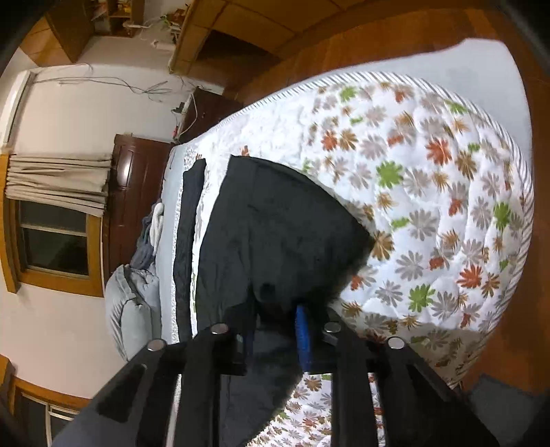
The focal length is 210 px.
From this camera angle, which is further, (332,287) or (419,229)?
(332,287)

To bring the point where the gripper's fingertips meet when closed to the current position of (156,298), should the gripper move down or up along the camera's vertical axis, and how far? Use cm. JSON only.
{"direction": "down", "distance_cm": 40.2}

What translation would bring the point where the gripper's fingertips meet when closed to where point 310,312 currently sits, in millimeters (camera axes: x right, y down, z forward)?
(16, 2, -30)

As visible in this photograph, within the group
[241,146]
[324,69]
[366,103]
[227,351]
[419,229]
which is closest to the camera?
[227,351]

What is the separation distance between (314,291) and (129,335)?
5.349 feet

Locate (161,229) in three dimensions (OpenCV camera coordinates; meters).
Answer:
(-0.751, -0.031, 1.255)

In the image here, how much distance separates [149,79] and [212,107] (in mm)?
859

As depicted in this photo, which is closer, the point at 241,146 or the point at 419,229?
the point at 419,229

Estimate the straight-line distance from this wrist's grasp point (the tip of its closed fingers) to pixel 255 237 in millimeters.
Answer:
54

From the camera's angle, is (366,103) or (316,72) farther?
(316,72)

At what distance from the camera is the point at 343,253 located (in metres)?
0.119

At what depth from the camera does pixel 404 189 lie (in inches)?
4.06

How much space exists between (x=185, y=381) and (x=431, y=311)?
125 millimetres

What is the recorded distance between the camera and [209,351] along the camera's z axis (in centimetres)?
6.6

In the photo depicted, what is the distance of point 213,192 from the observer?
13.01 inches

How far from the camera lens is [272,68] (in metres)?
1.320

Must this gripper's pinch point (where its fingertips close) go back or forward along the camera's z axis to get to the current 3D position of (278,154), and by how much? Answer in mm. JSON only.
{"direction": "forward", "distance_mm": 74}

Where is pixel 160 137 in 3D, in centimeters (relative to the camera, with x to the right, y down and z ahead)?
(-107.7, -90.9, 161.5)

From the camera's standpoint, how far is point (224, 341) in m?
0.077

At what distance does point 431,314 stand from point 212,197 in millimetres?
321

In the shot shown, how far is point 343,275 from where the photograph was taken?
13.1 cm

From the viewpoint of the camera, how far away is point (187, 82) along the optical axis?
1568 mm

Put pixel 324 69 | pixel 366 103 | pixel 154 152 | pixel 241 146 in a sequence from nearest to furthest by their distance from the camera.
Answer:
1. pixel 366 103
2. pixel 241 146
3. pixel 324 69
4. pixel 154 152

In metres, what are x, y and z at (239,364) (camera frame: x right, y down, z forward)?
(-0.013, 0.049, 0.068)

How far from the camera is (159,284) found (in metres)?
1.272

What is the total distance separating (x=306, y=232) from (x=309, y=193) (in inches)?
1.04

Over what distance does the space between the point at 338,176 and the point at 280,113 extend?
11.8 centimetres
